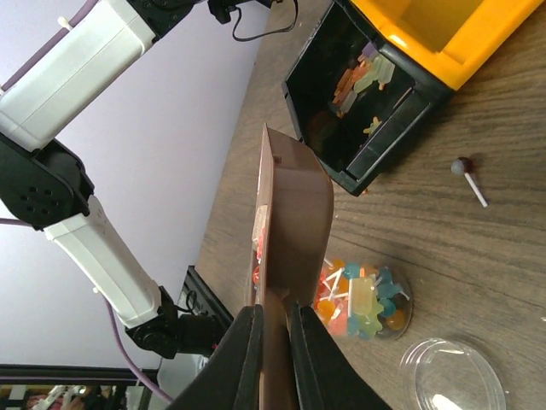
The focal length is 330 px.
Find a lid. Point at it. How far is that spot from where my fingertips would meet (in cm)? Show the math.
Where the fingertips would meet: at (276, 325), depth ≈ 9.5 cm
Lid: at (446, 375), depth ≈ 22.7 cm
Forward = object depth - fingertip depth = 22.7 - 9.5 = 13.2 cm
Right of the fingertips ≈ 12.0 cm
Down from the fingertips ≈ 8.3 cm
Distance = √(forward² + right² + down²) = √(13.2² + 12.0² + 8.3²) = 19.7 cm
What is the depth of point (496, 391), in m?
0.200
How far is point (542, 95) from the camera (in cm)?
22.0
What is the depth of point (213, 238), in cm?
74.5
